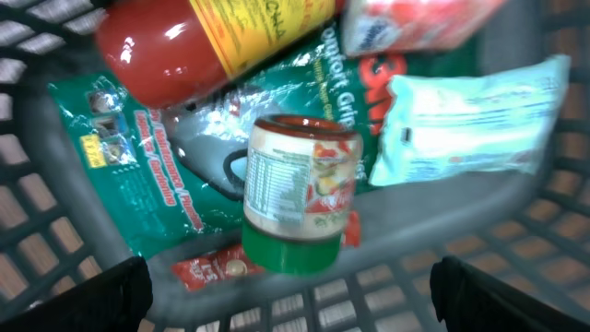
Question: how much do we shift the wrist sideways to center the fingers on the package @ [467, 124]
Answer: 10.9 cm right

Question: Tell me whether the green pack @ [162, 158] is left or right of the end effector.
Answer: Left

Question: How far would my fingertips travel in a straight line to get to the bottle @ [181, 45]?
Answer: Approximately 12.1 cm

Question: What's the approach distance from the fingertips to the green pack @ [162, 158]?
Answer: Approximately 11.3 cm

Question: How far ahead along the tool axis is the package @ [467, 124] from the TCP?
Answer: Approximately 10.9 cm

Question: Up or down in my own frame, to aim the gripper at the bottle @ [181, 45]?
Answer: Up

